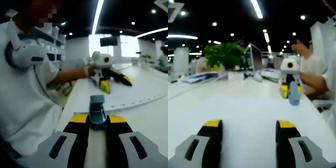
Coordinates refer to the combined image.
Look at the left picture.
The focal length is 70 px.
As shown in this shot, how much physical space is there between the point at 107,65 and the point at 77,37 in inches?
185.40

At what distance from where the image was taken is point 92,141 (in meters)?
0.084

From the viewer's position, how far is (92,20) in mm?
2591

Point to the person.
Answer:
[22,91]

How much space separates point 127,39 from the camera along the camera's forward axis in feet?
11.732

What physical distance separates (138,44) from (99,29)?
2.853 meters

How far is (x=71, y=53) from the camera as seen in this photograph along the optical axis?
171.10 inches

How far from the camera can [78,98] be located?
0.729 feet

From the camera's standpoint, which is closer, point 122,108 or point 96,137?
point 96,137

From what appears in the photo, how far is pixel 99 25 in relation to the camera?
303.8 centimetres

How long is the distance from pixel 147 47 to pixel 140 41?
2.138ft

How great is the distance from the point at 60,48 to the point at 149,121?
137.81 inches

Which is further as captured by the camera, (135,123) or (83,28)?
(83,28)

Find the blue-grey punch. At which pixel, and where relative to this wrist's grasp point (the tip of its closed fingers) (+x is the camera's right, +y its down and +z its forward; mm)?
(97, 110), offset (-12, -8, -10)

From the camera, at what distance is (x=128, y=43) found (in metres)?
3.647

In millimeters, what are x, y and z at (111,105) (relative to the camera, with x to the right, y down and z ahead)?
(61, 50, 156)

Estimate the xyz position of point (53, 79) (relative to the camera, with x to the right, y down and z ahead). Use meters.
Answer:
(-0.199, -0.026, 0.447)

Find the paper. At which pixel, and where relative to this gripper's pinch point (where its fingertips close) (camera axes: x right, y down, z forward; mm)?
(138,96), offset (115, -15, 39)

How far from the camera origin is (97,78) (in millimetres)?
267

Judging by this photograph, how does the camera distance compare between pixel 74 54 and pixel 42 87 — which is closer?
pixel 42 87
